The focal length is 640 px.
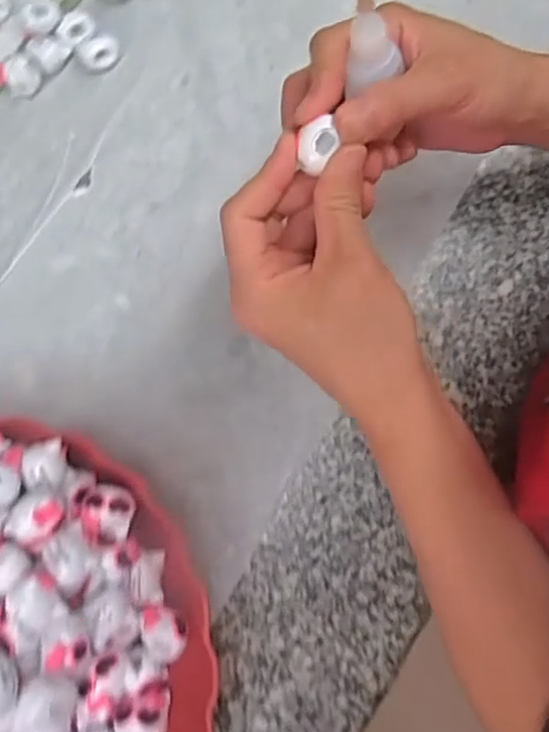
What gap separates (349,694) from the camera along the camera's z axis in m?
0.374

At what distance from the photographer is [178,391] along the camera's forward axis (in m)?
0.381

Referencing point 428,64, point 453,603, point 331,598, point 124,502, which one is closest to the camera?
point 428,64

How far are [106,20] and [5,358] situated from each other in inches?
9.01

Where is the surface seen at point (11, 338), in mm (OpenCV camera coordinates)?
(-156, -21, 386)

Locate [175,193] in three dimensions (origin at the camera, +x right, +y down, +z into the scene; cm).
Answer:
(-6.2, -11.2, 39.1)

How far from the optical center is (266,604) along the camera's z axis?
14.86 inches

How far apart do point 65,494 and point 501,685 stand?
0.729ft

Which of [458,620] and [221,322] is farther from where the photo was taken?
[221,322]

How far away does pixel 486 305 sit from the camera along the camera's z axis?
15.09 inches

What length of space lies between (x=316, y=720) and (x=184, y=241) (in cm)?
27.0

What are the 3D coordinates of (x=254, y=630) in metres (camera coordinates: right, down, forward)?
(-0.010, 0.137, 0.378)

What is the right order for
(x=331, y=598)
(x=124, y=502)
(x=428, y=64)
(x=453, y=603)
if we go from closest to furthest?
1. (x=428, y=64)
2. (x=453, y=603)
3. (x=124, y=502)
4. (x=331, y=598)

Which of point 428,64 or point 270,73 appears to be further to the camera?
point 270,73

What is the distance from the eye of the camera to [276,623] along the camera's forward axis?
377 millimetres

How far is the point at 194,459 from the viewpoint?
0.376 meters

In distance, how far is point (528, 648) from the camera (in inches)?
11.86

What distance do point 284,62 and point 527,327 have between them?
226 millimetres

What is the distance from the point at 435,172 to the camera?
373 millimetres

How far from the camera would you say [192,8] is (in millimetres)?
394

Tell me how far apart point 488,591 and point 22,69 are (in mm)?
388

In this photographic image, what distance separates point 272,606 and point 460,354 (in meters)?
0.176

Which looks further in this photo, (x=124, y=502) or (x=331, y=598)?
(x=331, y=598)
